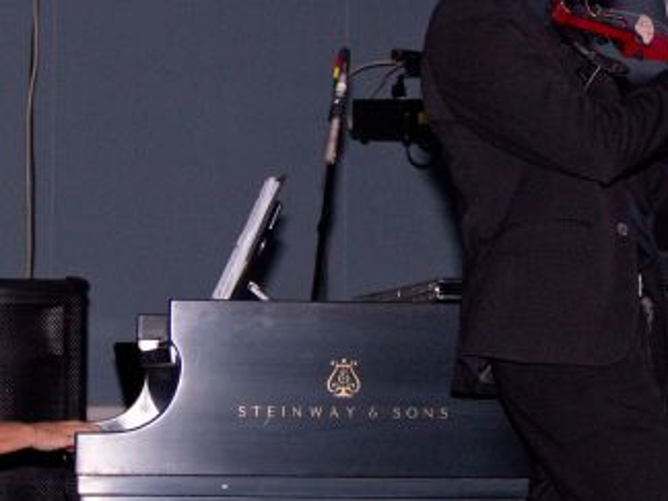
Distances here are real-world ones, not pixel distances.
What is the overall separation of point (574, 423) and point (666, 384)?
0.24m

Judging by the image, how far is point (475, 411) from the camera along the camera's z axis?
3157 mm

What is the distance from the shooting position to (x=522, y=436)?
285 cm

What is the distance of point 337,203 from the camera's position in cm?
504

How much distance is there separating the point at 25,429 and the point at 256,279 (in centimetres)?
171

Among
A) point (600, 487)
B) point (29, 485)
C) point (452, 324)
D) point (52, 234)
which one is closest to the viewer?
point (600, 487)

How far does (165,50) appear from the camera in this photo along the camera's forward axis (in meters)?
4.82

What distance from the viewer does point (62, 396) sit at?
13.0 ft

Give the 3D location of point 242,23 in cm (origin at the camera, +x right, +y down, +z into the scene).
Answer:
(-24, -60, 492)

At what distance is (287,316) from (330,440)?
22 centimetres

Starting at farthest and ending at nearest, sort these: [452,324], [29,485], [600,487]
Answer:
[29,485]
[452,324]
[600,487]

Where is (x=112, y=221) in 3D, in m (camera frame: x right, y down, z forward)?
(-0.57, -0.07, 4.75)

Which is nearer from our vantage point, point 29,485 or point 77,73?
point 29,485

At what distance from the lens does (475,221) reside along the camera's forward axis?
2.86 meters

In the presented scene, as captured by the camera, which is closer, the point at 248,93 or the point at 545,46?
the point at 545,46

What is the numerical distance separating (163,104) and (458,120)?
2041mm

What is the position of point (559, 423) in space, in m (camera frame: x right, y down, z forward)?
(0.33, 0.26, 2.73)

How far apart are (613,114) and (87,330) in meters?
1.92

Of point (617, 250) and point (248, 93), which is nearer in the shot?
point (617, 250)

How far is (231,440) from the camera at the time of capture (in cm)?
310

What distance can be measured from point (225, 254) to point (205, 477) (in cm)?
181

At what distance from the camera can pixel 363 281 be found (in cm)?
506

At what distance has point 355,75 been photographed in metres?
5.06
